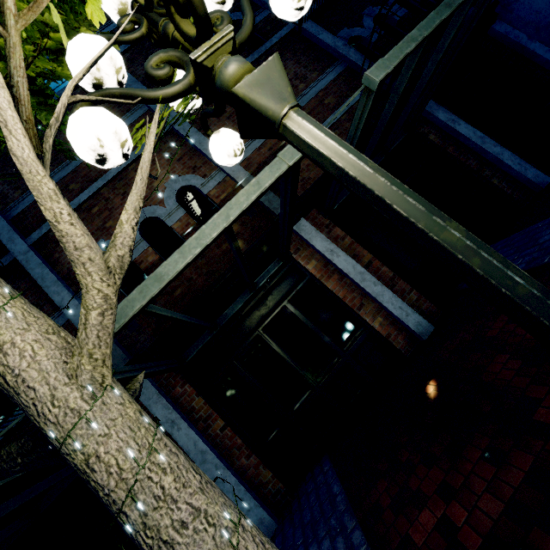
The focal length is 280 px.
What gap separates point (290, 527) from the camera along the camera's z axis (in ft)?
12.4

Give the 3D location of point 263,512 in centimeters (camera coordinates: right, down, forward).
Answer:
(-18, 359, 415)

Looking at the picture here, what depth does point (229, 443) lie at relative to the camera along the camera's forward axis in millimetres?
4527

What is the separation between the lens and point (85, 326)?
1145 millimetres

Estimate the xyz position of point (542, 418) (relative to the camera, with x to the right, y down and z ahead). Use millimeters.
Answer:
(1993, 1071, 2047)

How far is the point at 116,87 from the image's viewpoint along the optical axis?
4.40 feet

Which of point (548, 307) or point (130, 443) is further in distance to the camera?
point (130, 443)

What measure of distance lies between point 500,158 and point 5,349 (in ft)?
25.4

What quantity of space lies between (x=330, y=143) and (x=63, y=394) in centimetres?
146

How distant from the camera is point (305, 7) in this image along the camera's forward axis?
4.74 ft

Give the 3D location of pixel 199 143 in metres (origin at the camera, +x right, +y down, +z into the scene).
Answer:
(-1.58, -2.76, 5.79)

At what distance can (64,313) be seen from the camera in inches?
194

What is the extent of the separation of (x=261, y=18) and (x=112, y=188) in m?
5.62

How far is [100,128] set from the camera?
3.69 feet

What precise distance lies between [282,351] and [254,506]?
2314 mm

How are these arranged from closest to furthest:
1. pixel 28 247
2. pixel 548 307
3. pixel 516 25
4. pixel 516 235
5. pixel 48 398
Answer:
pixel 548 307 → pixel 48 398 → pixel 516 235 → pixel 28 247 → pixel 516 25

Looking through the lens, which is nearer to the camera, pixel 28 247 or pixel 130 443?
pixel 130 443

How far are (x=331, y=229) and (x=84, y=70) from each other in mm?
4779

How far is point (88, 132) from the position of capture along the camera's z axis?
1.11 metres

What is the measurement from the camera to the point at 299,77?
21.0 feet

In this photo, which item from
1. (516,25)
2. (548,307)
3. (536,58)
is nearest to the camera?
(548,307)

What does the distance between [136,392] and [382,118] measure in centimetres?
453

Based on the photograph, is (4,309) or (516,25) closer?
(4,309)
